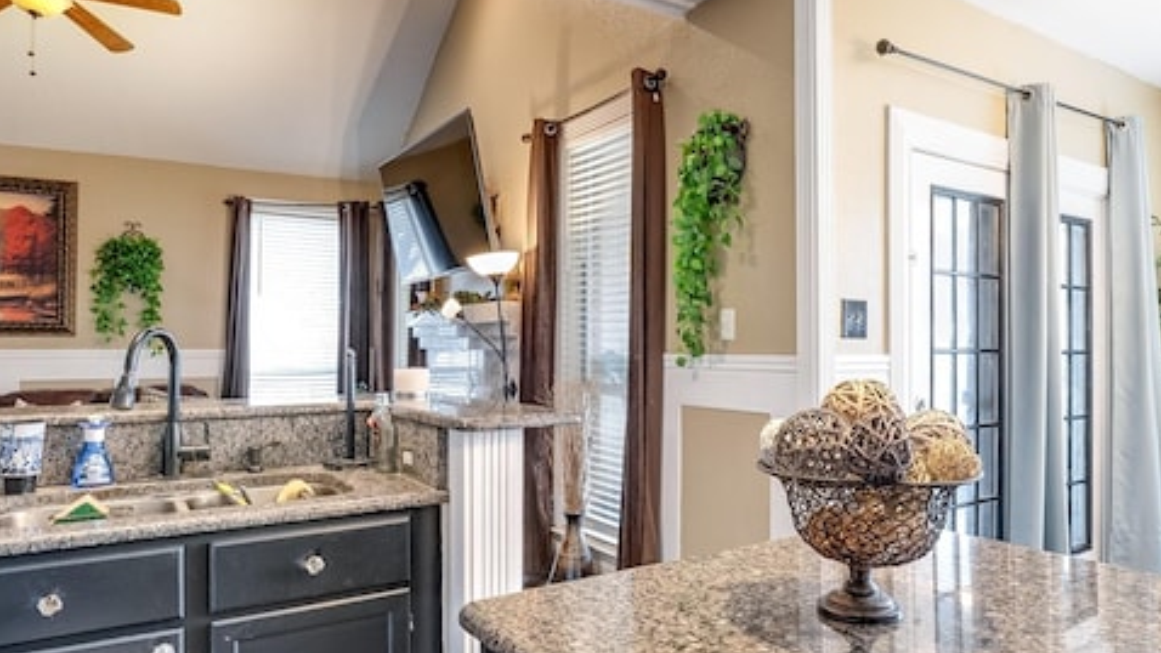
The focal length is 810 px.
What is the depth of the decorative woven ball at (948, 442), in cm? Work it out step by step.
Edges: (942, 410), (942, 483)
Real span ≈ 7.9 cm
Span in the image = 483 − 410 = 73 px
Distance from the camera = focal length × real span ÷ span in the image = 810 × 7.9 ÷ 73 = 87.7 cm
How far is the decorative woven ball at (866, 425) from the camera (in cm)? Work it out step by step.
Edges: (849, 379), (894, 483)
Real span ≈ 11.5 cm
Span in the image = √((894 − 849)² + (483 − 379)²) = 113 px
Distance from the camera = focal length × real span ÷ span in the image = 810 × 11.5 ÷ 113 = 82.4 cm
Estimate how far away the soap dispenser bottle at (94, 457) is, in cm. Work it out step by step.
Edges: (86, 419), (94, 487)
Real span ≈ 18.1 cm
Span in the image = √((94 − 86)² + (487 − 419)²) = 68 px
Distance from the camera = focal length × real span ÷ span in the image = 810 × 18.1 ÷ 68 = 215.6 cm
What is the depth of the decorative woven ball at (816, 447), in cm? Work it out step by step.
Edges: (772, 443), (846, 443)
Real span ≈ 7.8 cm
Span in the image = 846 − 772 = 74 px
Distance from the camera = focal length × real span ÷ span in the image = 810 × 7.8 ÷ 74 = 85.4 cm
